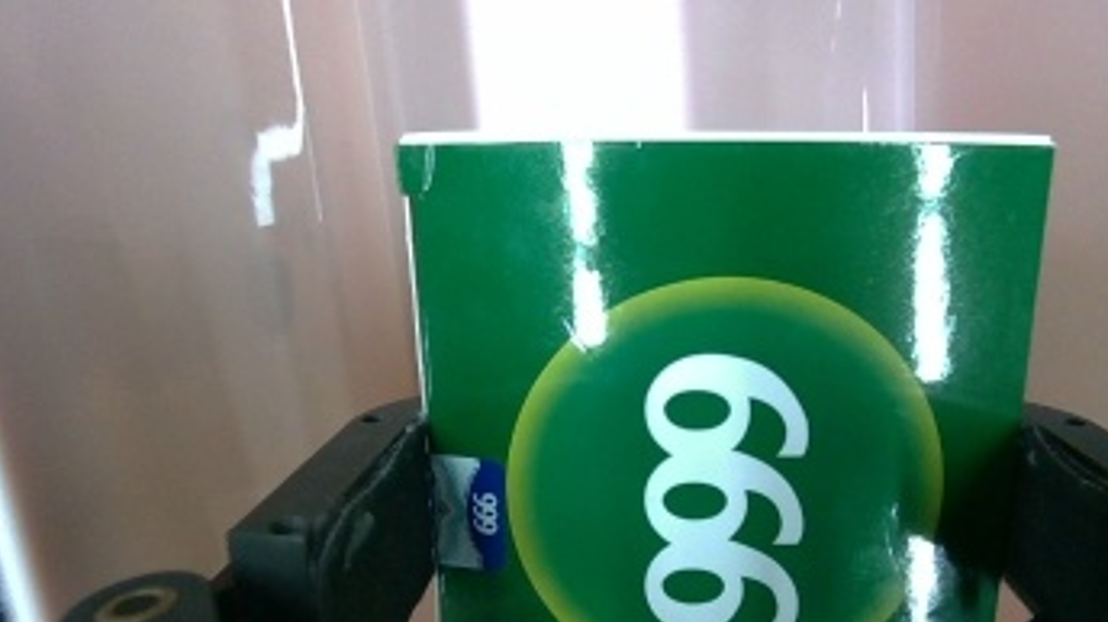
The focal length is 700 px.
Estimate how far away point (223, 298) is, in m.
0.20
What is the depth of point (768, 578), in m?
0.09
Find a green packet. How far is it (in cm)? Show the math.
Position in the image: (726, 314)
Edge pixels: (439, 454), (1009, 454)
Span in the image = 1009 - 439 = 570 px
Real span ≈ 6.9 cm
Distance = focal length · real span / span in the image = 700 · 6.9 / 570 = 8.5 cm
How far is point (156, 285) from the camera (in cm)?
19.6
